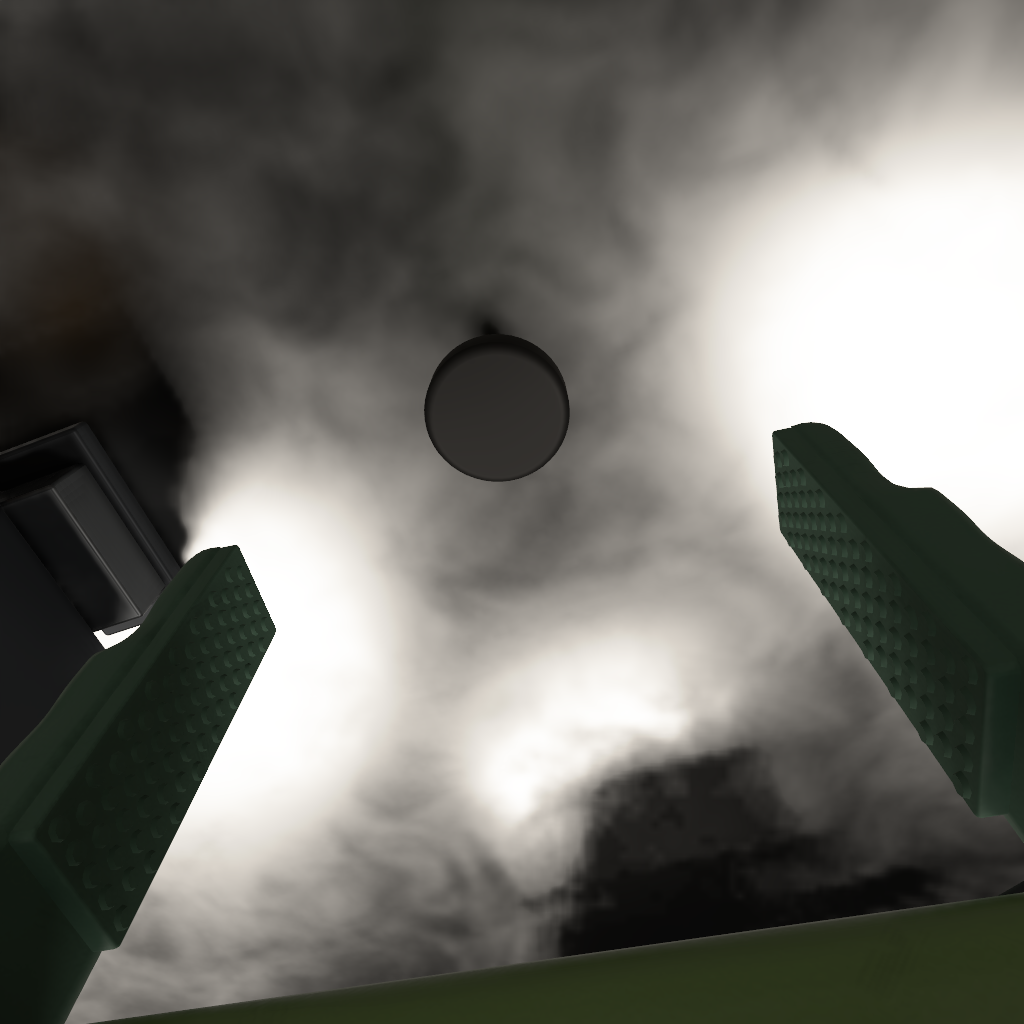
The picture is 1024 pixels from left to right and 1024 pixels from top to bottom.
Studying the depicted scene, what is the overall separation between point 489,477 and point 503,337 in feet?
0.18

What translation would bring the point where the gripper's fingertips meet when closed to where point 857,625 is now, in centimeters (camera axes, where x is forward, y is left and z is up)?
(-3.8, -5.2, -1.2)

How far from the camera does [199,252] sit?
0.30 metres

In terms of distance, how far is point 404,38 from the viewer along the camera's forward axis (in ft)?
0.87

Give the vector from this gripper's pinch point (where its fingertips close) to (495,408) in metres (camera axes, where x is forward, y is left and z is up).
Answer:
(0.132, 0.005, 0.044)

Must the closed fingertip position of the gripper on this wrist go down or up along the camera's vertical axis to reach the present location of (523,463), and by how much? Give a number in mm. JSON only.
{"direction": "up", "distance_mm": 24}

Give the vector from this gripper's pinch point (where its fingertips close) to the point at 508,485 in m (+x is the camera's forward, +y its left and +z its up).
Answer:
(0.195, 0.001, 0.017)

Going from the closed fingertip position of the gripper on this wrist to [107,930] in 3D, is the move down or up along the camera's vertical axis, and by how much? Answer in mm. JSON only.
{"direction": "down", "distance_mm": 48}

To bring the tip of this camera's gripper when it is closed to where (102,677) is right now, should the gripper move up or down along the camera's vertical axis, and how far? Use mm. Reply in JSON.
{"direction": "down", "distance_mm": 20}

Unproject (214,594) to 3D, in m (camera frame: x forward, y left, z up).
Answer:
(0.133, 0.054, -0.015)

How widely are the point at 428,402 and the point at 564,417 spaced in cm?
5.2

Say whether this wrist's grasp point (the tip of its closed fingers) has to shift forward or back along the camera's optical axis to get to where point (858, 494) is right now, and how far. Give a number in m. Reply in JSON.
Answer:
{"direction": "back", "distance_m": 0.038}

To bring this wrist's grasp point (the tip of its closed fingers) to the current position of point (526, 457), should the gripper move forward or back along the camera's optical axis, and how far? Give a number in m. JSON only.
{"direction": "forward", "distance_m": 0.141}

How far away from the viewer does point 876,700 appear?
0.40m

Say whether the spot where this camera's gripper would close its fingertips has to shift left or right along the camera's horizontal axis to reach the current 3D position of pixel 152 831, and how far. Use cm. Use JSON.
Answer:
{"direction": "left", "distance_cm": 5.0}

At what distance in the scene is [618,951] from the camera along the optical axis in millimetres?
45

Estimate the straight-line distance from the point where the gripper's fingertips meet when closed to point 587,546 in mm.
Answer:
213

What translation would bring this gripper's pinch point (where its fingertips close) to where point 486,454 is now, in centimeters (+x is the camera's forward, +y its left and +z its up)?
(14.0, 0.9, 2.8)

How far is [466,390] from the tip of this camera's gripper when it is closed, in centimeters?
14.0

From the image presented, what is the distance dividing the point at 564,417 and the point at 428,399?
52 mm
